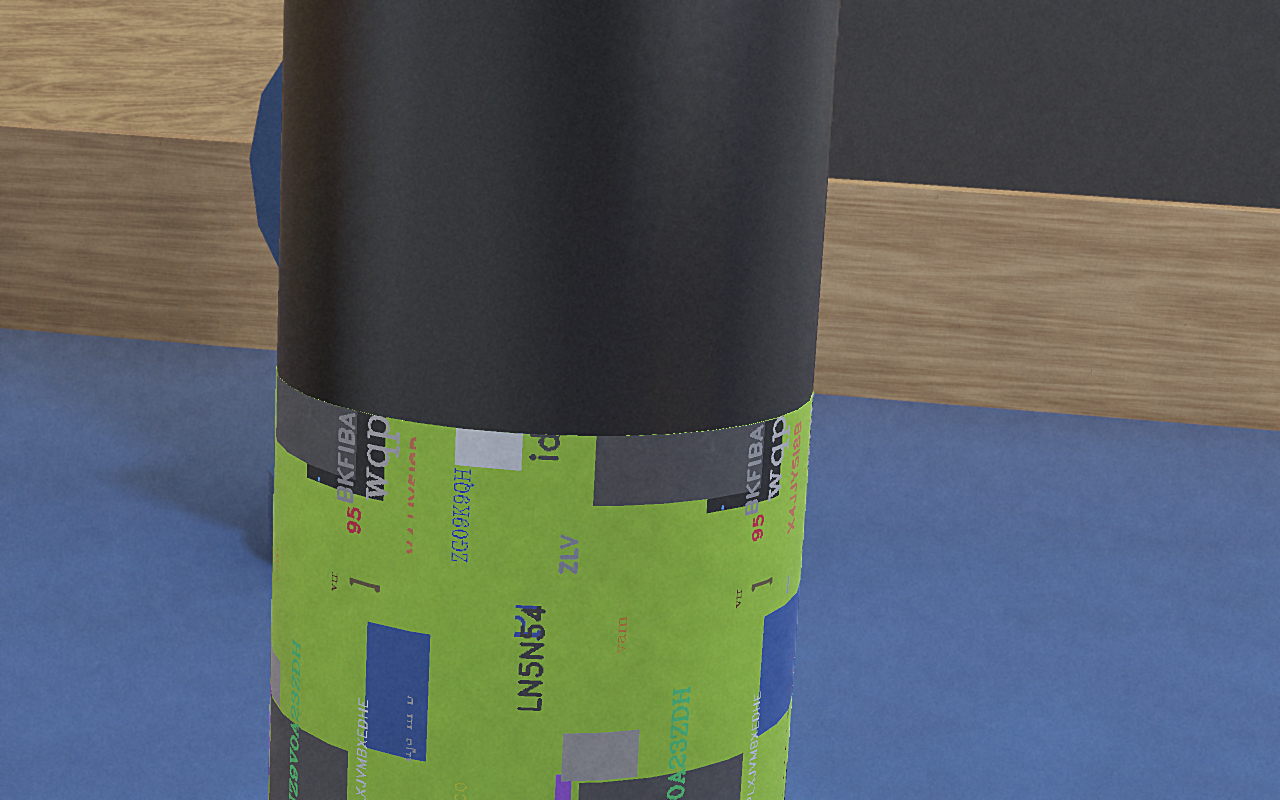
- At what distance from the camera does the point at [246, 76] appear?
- Somewhere near 4946 mm.
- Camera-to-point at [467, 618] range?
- 331 mm.
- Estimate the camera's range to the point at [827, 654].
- Close to 722 mm.
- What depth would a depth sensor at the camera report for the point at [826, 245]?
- About 1113 mm from the camera.
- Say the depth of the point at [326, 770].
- Approximately 348 mm.
